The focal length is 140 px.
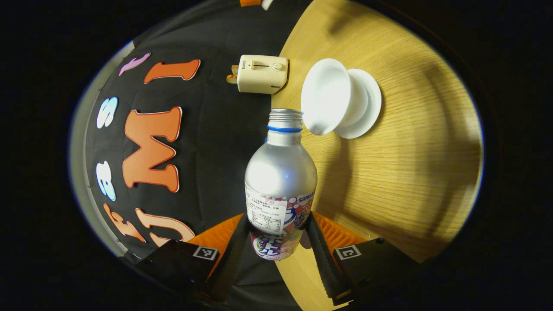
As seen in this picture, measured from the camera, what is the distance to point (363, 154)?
0.132 metres

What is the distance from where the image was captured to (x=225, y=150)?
0.523 m

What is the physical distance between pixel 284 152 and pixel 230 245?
0.282ft

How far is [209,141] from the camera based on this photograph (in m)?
0.499

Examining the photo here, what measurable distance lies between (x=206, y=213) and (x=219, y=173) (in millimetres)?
208

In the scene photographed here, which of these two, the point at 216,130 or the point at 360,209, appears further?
the point at 216,130

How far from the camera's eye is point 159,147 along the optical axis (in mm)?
417

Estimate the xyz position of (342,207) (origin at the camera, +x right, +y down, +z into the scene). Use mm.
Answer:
(88, 74, 157)

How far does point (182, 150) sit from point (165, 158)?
0.090m

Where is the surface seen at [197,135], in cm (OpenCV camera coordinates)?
(-31.1, -10.0, 48.0)

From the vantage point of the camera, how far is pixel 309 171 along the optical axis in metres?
0.094

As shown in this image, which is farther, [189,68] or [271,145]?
[189,68]

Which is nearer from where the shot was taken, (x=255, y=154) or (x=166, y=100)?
(x=255, y=154)

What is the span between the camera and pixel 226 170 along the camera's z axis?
1.719ft

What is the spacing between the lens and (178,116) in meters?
0.444

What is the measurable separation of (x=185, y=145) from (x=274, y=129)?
1.692ft

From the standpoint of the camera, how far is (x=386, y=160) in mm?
100
